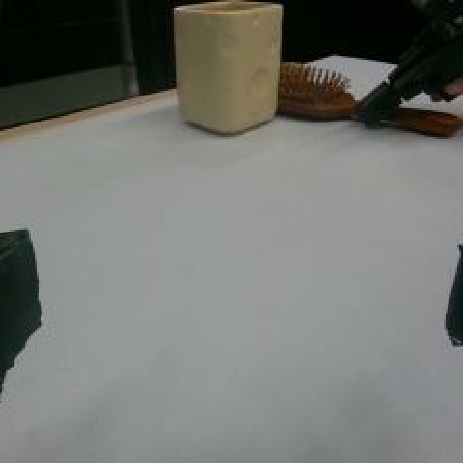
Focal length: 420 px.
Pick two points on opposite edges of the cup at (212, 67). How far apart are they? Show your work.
Actual size ≈ 10.0 cm
Edges: (176, 67), (278, 67)
Size in the image = 278 − 176 = 102 px
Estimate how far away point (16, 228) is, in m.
0.284
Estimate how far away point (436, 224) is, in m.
0.270
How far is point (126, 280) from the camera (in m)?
0.233
